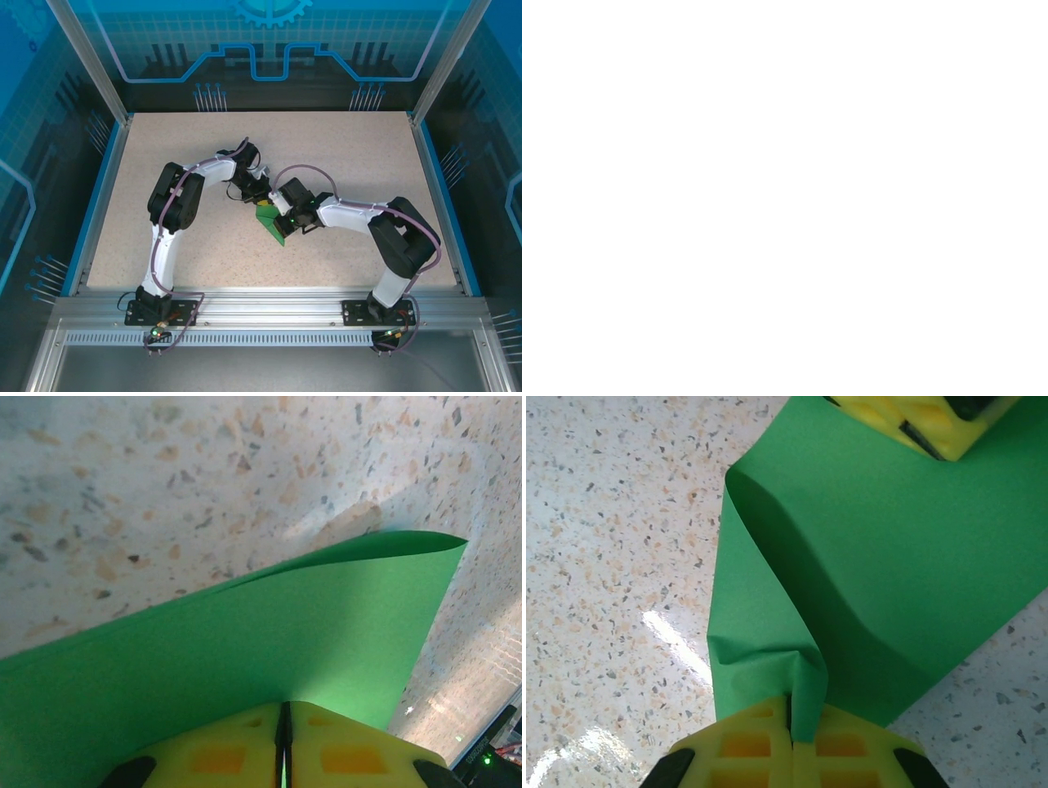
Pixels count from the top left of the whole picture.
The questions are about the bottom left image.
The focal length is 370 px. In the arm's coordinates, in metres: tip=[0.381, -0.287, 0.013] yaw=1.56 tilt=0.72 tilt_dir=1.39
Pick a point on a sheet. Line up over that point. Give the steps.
Sheet: pixel (260, 643)
Going straight down, the gripper lands at: (279, 715)
Gap right in the picture ≈ -0.006 m
Gap up in the picture ≈ 0.030 m
Picture right, in the arm's axes = (cos(yaw), sin(yaw)) = (cos(1.56), sin(1.56)) = (0.011, 1.000)
Picture up, in the arm's axes = (-sin(yaw), cos(yaw)) = (-1.000, 0.011)
Move = gap right × picture right + gap up × picture up = -0.006 × (0.011, 1.000) + 0.030 × (-1.000, 0.011) = (-0.030, -0.006) m
Goal = tip + move = (0.381, -0.287) + (-0.030, -0.006) = (0.351, -0.293) m
Length of the move = √((-0.030)² + (-0.006)²) = 0.031 m
Lined up before the move (within 0.02 m)? 0.031 ≥ 0.02, so no
